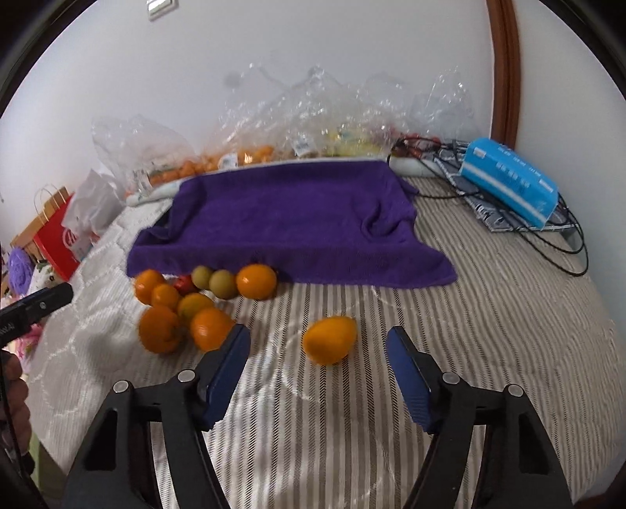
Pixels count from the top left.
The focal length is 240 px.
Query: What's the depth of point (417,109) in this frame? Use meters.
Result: 0.372 meters.
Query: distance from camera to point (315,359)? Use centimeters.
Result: 15.5 centimeters.
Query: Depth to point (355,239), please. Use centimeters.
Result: 25.1 centimeters.
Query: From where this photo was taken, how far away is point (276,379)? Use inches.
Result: 6.3 inches.
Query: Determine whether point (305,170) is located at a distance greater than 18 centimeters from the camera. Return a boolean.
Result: True
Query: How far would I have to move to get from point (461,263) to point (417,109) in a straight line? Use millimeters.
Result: 347 millimeters.
